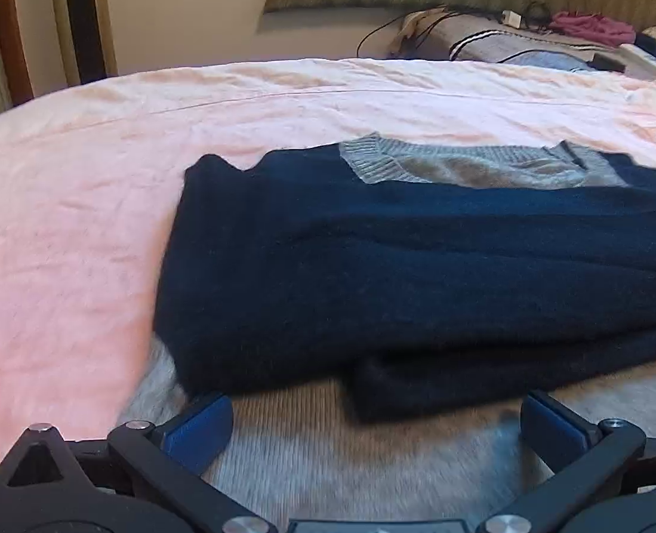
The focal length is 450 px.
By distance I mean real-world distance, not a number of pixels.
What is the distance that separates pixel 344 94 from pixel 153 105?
0.185 m

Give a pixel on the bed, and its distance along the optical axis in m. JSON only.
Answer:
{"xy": [56, 226], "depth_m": 0.246}

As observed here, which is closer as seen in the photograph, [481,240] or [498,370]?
[498,370]

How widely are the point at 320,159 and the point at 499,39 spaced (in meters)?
0.713

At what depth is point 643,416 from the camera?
0.129 metres

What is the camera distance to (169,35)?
101.5 cm

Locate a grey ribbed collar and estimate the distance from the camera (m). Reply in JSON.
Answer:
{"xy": [378, 164], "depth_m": 0.268}

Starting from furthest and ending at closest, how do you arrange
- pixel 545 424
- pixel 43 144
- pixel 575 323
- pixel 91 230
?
pixel 43 144 > pixel 91 230 > pixel 575 323 > pixel 545 424

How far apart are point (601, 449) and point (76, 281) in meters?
0.231

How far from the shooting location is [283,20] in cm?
105.5

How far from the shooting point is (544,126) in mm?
344

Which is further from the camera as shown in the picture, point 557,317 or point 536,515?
point 557,317

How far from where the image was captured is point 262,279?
17.5 centimetres

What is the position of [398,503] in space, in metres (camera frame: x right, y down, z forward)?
(0.019, 0.069, 0.117)

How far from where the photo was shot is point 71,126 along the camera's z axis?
37.8cm

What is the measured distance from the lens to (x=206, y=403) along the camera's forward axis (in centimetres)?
12.1

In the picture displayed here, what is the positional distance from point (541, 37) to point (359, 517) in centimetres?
105.5

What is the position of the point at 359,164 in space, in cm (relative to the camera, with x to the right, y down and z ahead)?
(1.8, -6.2, 26.9)

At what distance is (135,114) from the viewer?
384 millimetres

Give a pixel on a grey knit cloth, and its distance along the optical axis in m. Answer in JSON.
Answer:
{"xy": [384, 465], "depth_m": 0.127}
